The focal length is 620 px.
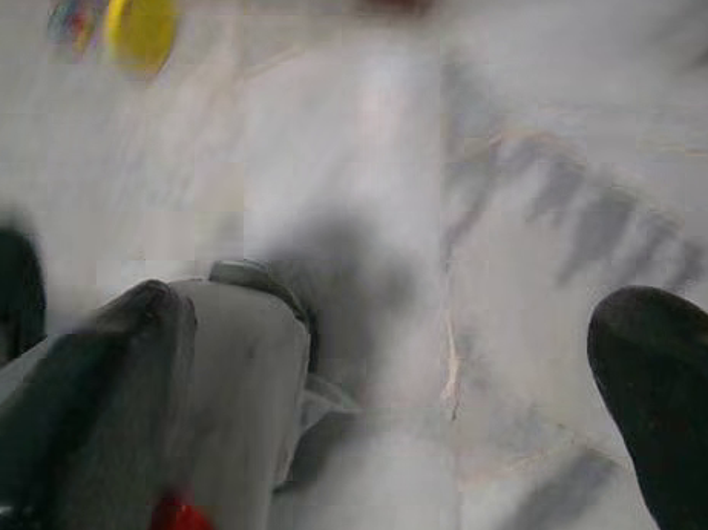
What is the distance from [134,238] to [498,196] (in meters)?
0.362

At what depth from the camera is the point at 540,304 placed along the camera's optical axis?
24.33 inches

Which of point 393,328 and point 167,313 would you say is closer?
point 167,313

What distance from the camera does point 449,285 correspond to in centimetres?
61.6

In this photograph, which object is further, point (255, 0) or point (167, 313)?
point (255, 0)

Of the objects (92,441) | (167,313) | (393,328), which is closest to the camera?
(92,441)

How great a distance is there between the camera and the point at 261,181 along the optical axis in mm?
615

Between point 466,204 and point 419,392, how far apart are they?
191 millimetres

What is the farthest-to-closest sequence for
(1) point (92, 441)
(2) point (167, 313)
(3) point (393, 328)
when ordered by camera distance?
(3) point (393, 328), (2) point (167, 313), (1) point (92, 441)

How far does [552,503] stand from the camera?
2.002ft

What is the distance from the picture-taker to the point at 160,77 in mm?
615

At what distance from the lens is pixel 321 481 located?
60.5cm

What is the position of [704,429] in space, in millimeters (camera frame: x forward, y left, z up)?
(72, -40, -19)

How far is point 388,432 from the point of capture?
0.608 meters

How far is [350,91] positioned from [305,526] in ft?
1.411

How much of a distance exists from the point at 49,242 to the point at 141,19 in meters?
0.233

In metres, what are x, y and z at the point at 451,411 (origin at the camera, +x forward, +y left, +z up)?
(0.611, -0.095, -0.144)

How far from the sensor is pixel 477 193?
62.0 cm

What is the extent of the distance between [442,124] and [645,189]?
213mm

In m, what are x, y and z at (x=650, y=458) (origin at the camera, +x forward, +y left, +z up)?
(0.086, -0.041, -0.027)

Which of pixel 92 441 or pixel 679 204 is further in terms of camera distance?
pixel 679 204

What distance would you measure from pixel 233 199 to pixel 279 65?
0.141m

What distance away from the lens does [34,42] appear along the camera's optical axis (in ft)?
2.010
